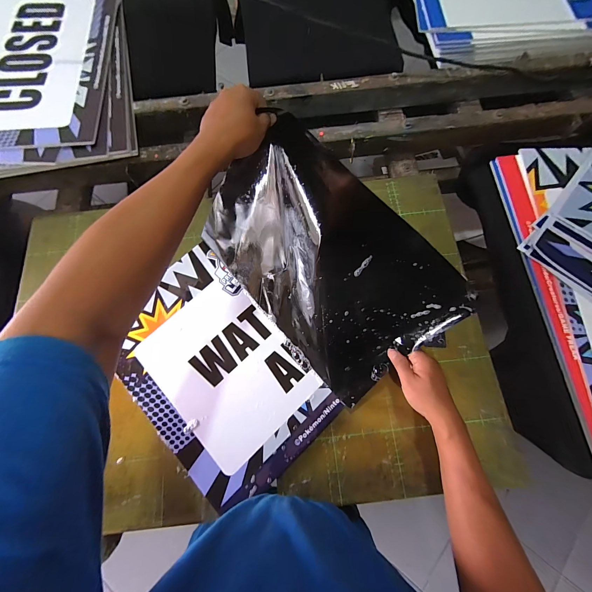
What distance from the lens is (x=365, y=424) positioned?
47.5cm

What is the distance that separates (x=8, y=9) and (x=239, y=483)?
1.15m

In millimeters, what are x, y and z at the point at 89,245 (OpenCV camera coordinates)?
(-167, -41, 226)

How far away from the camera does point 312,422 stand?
469mm

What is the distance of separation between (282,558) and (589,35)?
3.737 feet

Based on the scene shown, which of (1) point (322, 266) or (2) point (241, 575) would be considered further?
(1) point (322, 266)

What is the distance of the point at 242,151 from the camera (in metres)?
0.34

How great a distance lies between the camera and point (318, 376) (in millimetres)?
489

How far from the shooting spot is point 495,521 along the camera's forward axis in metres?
0.32

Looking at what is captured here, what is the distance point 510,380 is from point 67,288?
729 mm

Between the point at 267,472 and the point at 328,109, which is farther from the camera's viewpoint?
the point at 328,109

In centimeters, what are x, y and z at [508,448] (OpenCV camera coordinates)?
(34.8, 24.9, 45.6)

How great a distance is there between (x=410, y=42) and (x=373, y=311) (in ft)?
3.31

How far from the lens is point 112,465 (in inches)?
18.19

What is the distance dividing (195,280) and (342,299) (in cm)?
30.0

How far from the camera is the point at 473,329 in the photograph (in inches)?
20.17

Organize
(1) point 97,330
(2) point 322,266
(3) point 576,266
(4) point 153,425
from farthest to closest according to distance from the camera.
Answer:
(3) point 576,266 > (4) point 153,425 > (2) point 322,266 > (1) point 97,330

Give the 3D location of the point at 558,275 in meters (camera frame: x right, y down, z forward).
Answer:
(0.493, -0.038, 0.523)

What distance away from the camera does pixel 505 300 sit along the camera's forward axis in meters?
0.58

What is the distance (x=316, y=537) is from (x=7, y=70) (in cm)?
102.9

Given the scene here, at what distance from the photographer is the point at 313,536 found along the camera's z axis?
306mm

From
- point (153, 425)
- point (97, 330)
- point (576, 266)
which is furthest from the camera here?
point (576, 266)
